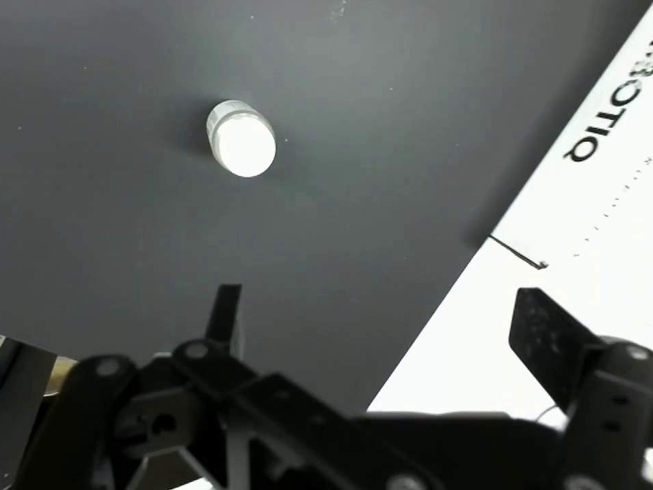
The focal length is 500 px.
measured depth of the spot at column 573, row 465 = 76 mm.
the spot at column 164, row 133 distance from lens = 445 mm.
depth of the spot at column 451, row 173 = 546 mm.
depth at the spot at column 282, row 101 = 466 mm.
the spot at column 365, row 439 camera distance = 79 mm.
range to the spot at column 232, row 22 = 428 mm.
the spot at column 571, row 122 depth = 564 mm.
